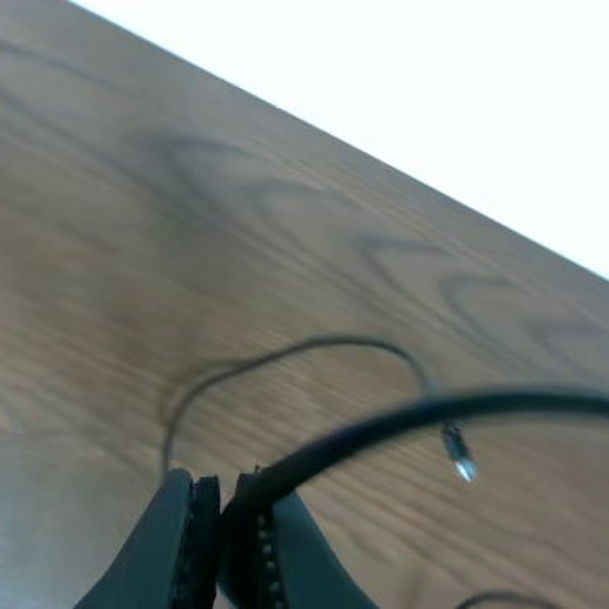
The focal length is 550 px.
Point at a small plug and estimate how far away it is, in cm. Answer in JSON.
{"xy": [460, 457], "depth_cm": 45.0}
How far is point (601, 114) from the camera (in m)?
0.43
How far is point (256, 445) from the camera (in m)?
0.40
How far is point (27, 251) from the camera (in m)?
0.39
